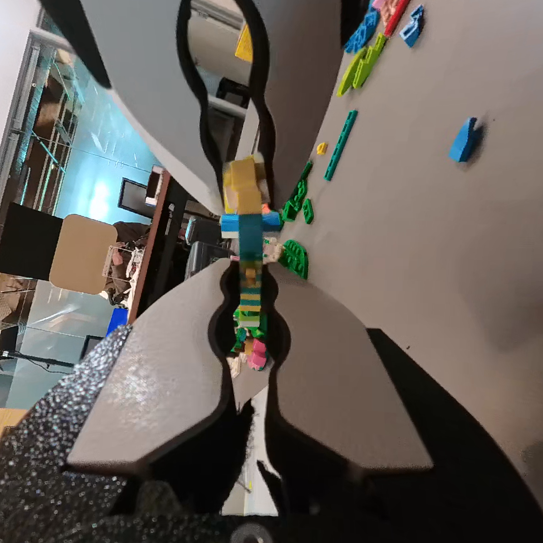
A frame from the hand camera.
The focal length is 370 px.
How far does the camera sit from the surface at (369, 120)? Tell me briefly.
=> The camera is 24.0 cm from the surface at (369, 120).
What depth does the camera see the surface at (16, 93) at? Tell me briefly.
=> The depth is 343.6 cm.
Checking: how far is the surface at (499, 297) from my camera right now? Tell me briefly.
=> It's 12.2 cm away.
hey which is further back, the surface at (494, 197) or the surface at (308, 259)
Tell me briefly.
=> It's the surface at (308, 259).
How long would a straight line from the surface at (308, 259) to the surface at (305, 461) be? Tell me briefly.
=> I'd say 20.9 cm.
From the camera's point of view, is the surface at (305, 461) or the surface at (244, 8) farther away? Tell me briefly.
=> The surface at (244, 8), it's more distant.
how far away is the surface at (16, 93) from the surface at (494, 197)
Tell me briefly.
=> The distance is about 447.3 cm.
